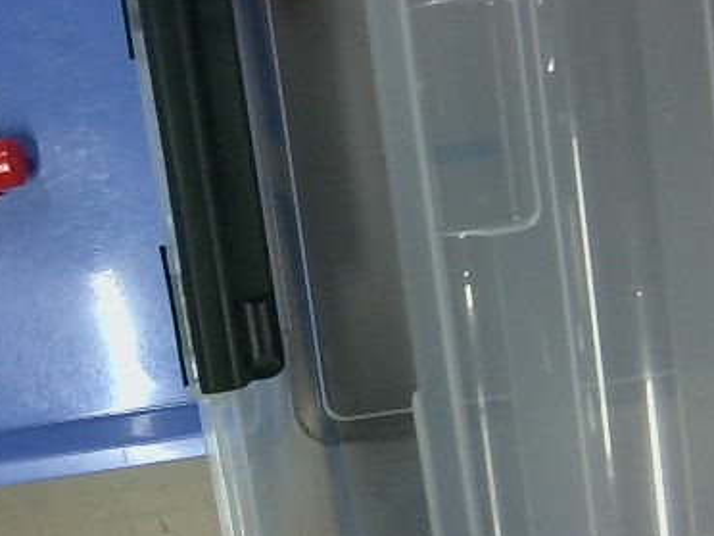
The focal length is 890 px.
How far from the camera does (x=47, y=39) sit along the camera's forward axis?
46.7 cm

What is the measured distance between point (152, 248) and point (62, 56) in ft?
0.371

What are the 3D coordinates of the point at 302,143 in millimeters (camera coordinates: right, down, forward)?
(-30, -68, 482)

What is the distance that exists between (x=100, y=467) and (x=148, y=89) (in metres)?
0.243

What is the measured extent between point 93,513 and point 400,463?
17.8 cm

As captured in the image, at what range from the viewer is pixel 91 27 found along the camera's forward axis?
468 millimetres

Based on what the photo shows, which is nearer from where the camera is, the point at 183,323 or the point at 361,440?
the point at 183,323

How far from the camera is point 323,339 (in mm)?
495

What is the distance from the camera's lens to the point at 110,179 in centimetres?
47.8

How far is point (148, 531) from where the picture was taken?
50.1 cm

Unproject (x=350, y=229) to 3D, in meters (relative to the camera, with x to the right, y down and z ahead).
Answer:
(-0.004, -0.021, 0.489)

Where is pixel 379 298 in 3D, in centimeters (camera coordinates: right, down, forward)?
(1.2, 1.7, 49.4)

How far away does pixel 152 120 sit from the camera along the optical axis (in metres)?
0.315

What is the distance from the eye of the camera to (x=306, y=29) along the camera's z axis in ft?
1.560

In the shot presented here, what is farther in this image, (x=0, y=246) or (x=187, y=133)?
(x=0, y=246)

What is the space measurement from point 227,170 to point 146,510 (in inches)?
10.28

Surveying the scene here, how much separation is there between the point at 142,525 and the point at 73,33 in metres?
0.276

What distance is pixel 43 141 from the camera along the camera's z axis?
18.64 inches

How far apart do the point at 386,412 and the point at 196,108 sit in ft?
0.810

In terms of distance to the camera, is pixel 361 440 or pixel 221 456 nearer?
pixel 221 456

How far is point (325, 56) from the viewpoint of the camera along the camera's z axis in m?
0.478
